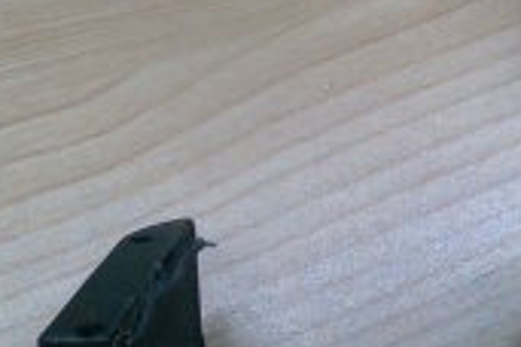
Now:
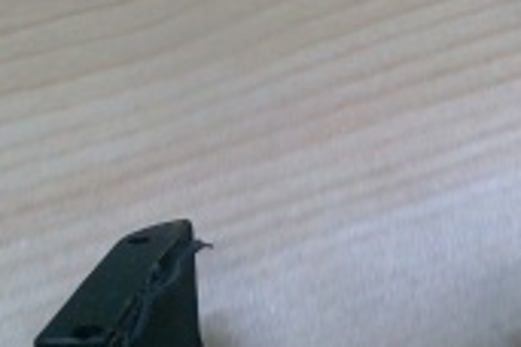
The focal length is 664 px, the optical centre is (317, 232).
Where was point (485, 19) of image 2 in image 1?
[476, 107]
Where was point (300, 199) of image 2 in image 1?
[280, 340]
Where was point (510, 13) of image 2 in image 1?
[502, 99]
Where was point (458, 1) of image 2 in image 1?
[445, 86]
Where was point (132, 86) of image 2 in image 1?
[86, 207]
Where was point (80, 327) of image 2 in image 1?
on the gripper
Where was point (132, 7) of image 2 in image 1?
[84, 108]
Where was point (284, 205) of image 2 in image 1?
out of view
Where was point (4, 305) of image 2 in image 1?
out of view
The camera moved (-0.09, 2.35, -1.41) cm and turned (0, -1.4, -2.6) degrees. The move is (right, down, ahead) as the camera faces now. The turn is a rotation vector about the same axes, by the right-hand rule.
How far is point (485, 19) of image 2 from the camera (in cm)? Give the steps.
Match in image 1: (476, 107)
Lens distortion: small
Corrected for the turn = (476, 107) rotated by (0, 1.4, 2.6) degrees = (499, 114)
Disparity in y = 114 - 19 = 95 px
Pixels from centre = 114 - 232 = -118 px
Depth = (focal length × move down - pixels from centre × move ahead) / disparity = (664 × 2.35 - (-118) × (-1.41)) / 95 = (1560.4 - 166.38) / 95 = 1394.02 / 95 = 14.7 cm
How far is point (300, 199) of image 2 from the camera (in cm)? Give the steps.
Match in image 1: (280, 340)
Lens distortion: small
Corrected for the turn = (280, 340) rotated by (0, 1.4, 2.6) degrees = (291, 338)
Disparity in y = 338 - 199 = 139 px
Pixels from centre = 338 - 232 = 106 px
Depth = (focal length × move down - pixels from centre × move ahead) / disparity = (664 × 2.35 - 106 × (-1.41)) / 139 = (1560.4 - (-149.46)) / 139 = 1709.86 / 139 = 12.3 cm
